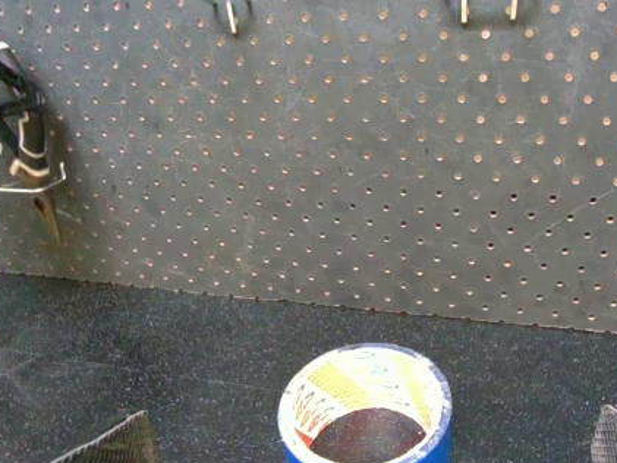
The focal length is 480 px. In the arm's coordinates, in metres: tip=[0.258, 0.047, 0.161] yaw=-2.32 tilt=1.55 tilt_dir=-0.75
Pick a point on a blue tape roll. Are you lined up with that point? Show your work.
Blue tape roll: at (365, 438)
Spot straight below the gripper: below the picture
Offset right in the picture ≈ -0.013 m
Offset up in the picture ≈ 0.127 m
Picture right, in the arm's axes = (cos(yaw), sin(yaw)) = (cos(-2.32), sin(-2.32)) = (-0.681, -0.732)
Picture up, in the arm's axes = (-sin(yaw), cos(yaw)) = (0.732, -0.681)
Move = offset right · picture right + offset up · picture up = -0.013 · (-0.681, -0.732) + 0.127 · (0.732, -0.681) = (0.102, -0.077) m
New position = tip + move = (0.258, 0.047) + (0.102, -0.077) = (0.360, -0.030) m
Length of the move = √(0.102² + (-0.077)²) = 0.128 m
Lined up (within 0.02 m)? 0.128 ≥ 0.02, so no
